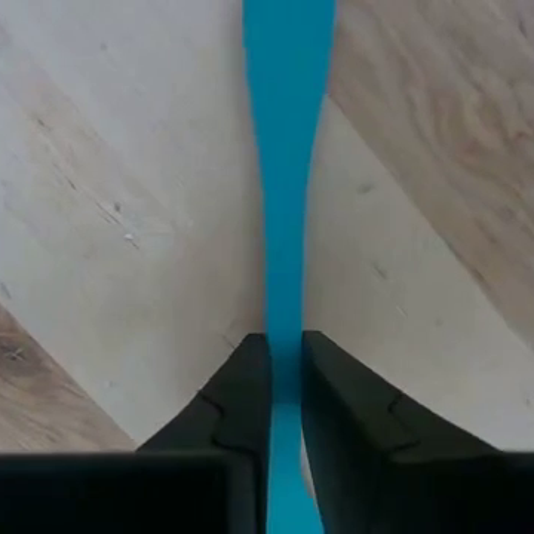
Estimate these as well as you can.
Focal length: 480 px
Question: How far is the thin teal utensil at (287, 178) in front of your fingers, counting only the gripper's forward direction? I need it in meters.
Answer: 0.010 meters

